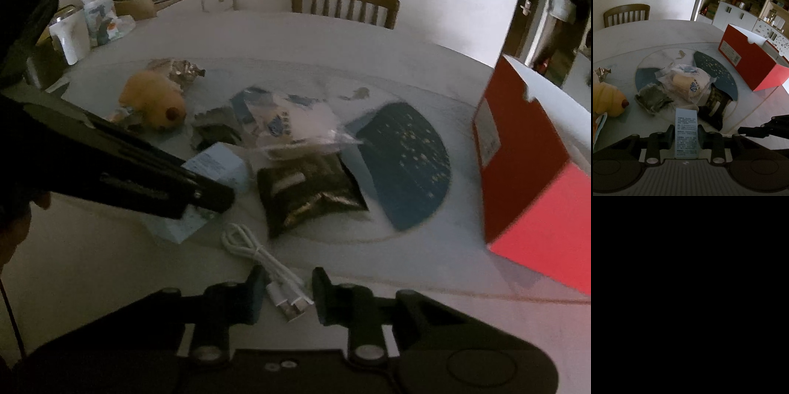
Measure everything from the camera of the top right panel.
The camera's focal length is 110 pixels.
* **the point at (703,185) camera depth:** 4cm
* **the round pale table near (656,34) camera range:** 36cm
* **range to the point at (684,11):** 106cm
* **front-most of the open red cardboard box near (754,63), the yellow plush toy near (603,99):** the yellow plush toy
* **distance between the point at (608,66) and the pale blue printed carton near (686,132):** 24cm
